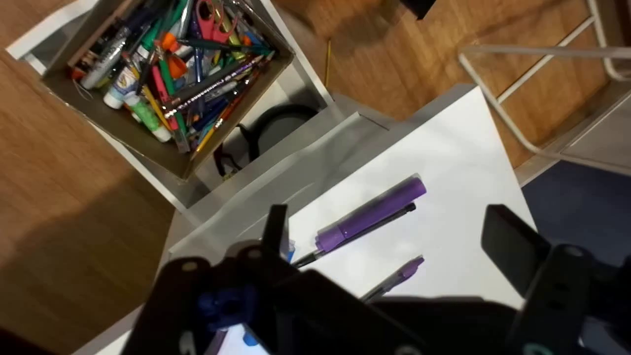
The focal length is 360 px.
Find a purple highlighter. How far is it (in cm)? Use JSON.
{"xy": [371, 212], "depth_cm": 35.6}
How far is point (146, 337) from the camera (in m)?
0.082
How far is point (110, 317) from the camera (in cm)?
117.3
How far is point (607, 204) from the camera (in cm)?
108.5
